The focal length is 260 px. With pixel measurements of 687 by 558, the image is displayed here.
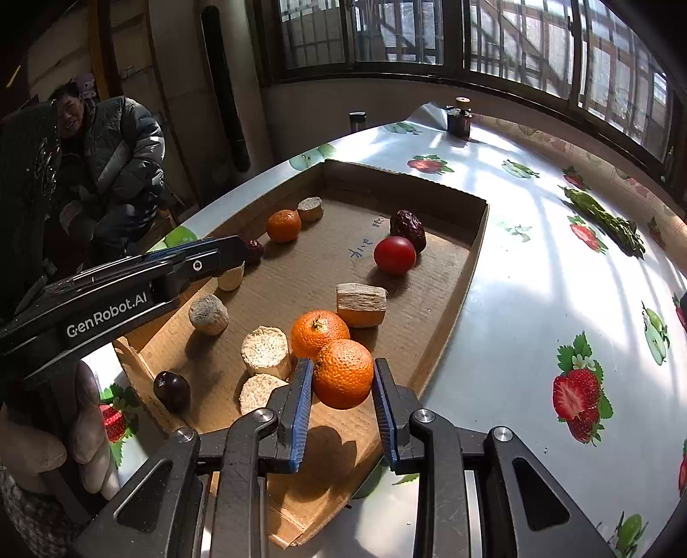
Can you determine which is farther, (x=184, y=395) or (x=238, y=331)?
(x=238, y=331)

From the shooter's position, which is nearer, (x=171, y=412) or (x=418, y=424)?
(x=418, y=424)

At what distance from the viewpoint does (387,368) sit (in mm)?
106

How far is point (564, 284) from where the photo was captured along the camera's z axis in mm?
188

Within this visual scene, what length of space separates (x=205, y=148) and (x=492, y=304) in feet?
6.589

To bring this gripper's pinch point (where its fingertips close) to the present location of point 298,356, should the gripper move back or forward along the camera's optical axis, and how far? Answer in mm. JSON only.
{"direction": "forward", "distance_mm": 18}

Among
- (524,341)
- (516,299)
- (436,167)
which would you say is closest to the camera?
(524,341)

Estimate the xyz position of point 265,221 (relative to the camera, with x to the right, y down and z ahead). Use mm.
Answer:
(-78, -78, 262)

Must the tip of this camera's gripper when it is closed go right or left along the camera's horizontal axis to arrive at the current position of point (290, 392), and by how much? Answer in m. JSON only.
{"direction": "left", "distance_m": 0.019}

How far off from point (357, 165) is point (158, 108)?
5.900ft

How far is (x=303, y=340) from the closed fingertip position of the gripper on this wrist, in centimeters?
2.9

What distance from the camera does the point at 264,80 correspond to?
1.371 meters

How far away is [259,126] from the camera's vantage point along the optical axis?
5.004ft

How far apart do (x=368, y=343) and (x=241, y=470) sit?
0.415 ft

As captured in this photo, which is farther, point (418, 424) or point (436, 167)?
point (436, 167)

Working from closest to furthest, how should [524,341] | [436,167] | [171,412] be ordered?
1. [171,412]
2. [524,341]
3. [436,167]

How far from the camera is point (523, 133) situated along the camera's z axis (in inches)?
16.52

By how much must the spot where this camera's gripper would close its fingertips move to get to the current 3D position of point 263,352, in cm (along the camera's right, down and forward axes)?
(-4.5, -0.4, 1.7)

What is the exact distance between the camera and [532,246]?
0.225 meters

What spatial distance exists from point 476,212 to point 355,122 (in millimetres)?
998

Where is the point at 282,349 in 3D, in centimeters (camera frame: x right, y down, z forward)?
(-3.3, 3.1, 15.0)

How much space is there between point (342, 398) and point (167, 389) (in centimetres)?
11.8

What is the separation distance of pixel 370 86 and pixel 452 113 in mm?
966

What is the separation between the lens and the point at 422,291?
0.196m

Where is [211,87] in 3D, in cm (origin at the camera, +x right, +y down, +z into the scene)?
(-86.8, -142.4, 121.1)

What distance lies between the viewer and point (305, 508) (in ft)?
0.353

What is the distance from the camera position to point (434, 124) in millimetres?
503
